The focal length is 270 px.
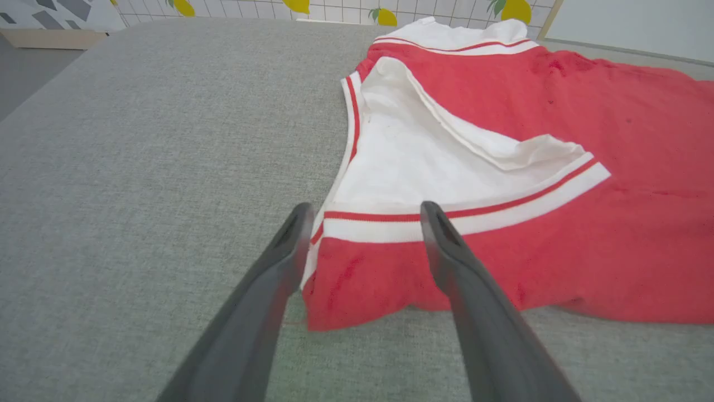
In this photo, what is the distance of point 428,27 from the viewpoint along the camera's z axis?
27.5cm

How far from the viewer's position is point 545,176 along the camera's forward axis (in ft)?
0.502

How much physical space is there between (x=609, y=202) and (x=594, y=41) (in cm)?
108.3

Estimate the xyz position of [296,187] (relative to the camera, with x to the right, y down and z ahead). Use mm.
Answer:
(-35, -2, 161)

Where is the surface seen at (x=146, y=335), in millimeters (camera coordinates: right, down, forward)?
(-96, 66, 120)

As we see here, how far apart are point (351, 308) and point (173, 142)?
163 millimetres

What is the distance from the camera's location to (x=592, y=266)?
131 millimetres

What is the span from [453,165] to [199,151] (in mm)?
162

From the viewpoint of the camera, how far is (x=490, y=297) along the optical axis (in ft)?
0.218

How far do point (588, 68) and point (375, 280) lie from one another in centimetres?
28.1

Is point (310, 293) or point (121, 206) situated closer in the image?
point (310, 293)

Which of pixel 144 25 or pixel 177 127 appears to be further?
pixel 144 25

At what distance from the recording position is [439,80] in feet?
0.706

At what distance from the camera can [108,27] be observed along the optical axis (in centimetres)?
83.9

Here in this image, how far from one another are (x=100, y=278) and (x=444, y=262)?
168 mm

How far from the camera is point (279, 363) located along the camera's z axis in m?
0.115

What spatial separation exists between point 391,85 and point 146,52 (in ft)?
0.835

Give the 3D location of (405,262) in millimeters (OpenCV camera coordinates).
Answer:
(24, 35, 133)

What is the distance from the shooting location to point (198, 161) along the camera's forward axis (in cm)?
17.3

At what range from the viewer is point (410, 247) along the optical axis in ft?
0.450

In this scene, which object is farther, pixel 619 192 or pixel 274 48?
pixel 274 48

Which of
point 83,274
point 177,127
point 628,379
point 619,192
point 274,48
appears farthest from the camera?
point 274,48

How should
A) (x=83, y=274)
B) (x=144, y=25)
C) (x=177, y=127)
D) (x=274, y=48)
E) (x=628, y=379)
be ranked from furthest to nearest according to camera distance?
(x=144, y=25)
(x=274, y=48)
(x=177, y=127)
(x=83, y=274)
(x=628, y=379)
